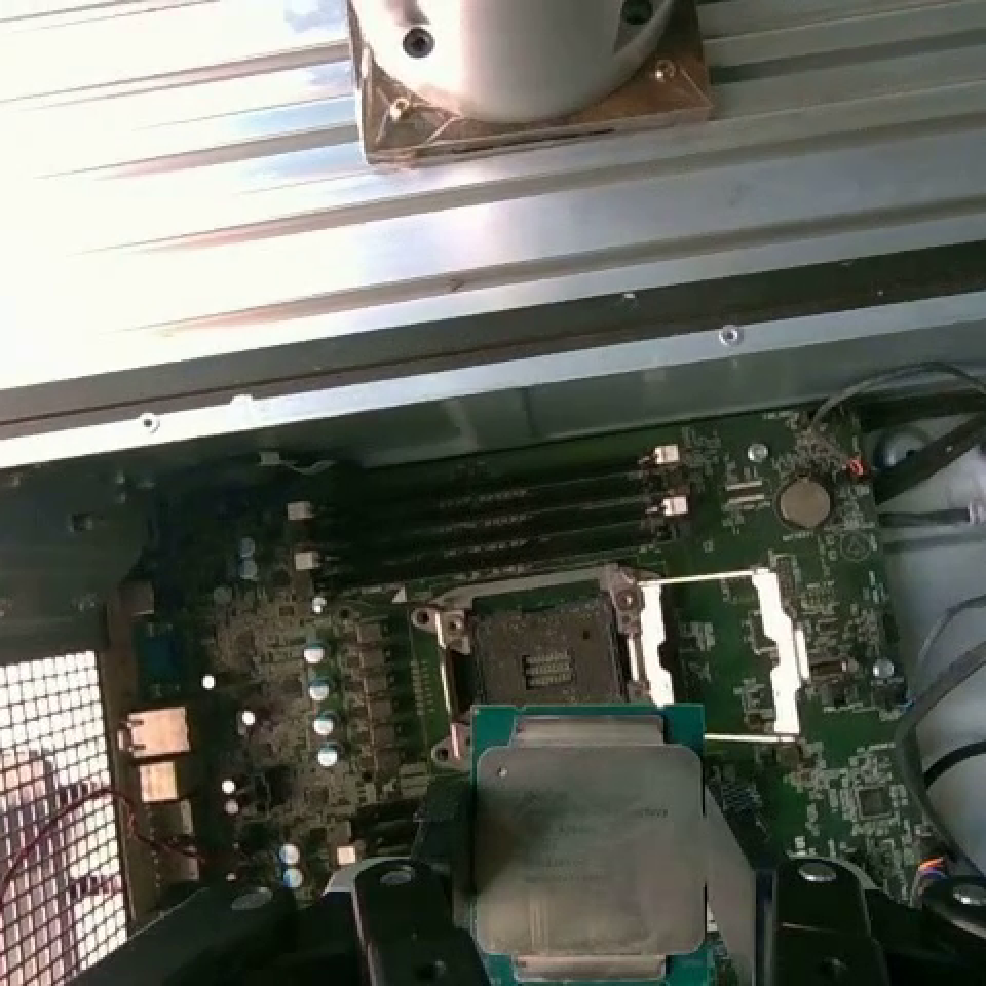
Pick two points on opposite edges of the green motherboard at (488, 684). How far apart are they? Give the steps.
Actual span ≈ 28.2 cm
Edges: (192, 710), (894, 650)
Apparent span = √((894 − 192)² + (710 − 650)²) = 705 px
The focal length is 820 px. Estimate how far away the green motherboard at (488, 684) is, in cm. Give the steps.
Depth = focal length × actual span / apparent span = 820 × 28.2 / 705 = 32.8 cm
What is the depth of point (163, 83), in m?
0.383
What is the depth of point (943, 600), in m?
0.345
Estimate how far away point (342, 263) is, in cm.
37.3
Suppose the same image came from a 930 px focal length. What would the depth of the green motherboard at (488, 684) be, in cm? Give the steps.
Depth = focal length × actual span / apparent span = 930 × 28.2 / 705 = 37.2 cm
